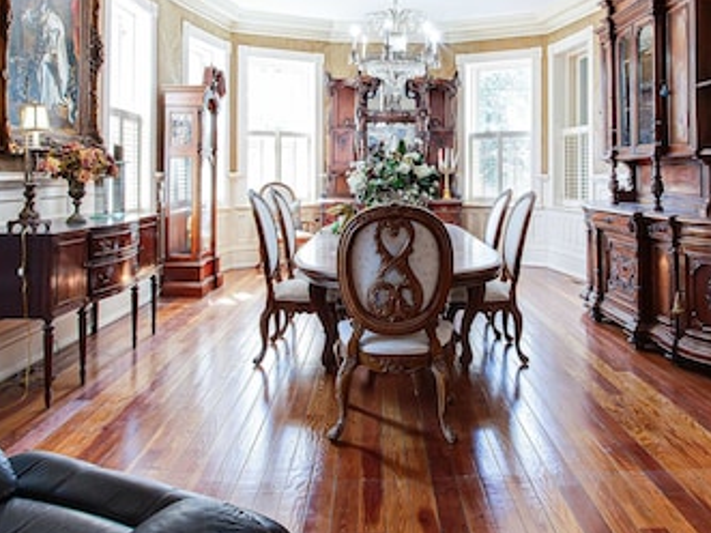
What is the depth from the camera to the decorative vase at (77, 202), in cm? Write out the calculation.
Edge pixels: (76, 179), (76, 226)
Actual size across the line of sight ~ 26.1 cm
Size in the image = 226 - 179 = 47 px
Focal length ~ 630 px
Depth = focal length * actual size / size in the image = 630 * 26.1 / 47 = 349.9 cm
